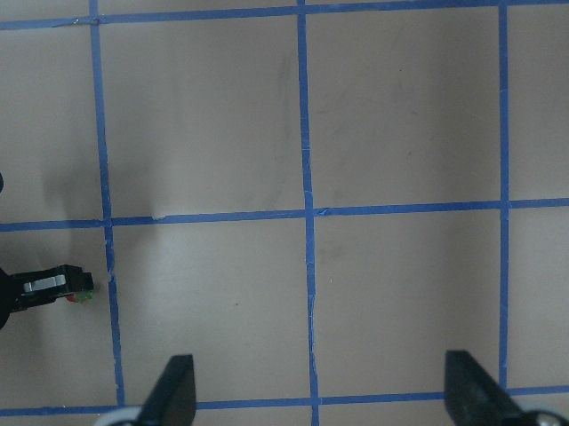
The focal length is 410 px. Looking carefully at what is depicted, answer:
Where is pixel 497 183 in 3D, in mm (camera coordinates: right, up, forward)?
(255, 38, 497)

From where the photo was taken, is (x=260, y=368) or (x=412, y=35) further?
(x=260, y=368)

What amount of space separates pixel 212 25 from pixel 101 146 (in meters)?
0.19

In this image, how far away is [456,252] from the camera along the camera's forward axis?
50.5cm

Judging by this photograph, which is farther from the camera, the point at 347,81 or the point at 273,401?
the point at 273,401

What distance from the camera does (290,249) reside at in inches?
19.85

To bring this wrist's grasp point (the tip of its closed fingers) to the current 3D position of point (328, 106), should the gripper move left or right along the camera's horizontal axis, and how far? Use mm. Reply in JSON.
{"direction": "right", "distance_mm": 38}

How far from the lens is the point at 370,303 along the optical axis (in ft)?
1.68

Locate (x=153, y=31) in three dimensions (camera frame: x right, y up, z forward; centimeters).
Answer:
(-15.4, 21.3, 47.8)

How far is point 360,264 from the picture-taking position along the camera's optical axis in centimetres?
50.6

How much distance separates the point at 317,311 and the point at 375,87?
279 mm

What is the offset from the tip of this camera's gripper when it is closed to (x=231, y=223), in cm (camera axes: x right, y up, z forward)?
(-7.8, 4.7, 34.0)

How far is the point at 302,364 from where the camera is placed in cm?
51.8

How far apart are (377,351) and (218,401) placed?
21.0 cm

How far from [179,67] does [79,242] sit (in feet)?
0.80

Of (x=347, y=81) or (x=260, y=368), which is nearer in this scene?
(x=347, y=81)

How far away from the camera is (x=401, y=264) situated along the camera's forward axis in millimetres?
506

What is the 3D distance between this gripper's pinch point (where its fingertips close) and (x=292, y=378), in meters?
0.39

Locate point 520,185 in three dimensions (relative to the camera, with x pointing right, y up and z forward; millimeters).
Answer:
(283, 36, 498)

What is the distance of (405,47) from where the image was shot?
0.48 meters

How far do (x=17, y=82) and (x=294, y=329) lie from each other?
444mm

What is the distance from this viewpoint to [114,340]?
513mm

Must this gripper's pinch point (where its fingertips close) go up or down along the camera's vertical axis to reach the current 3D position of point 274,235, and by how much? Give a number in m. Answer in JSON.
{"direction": "up", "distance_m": 0.032}

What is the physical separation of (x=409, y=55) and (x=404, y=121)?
76 millimetres

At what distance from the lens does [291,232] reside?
0.50 m
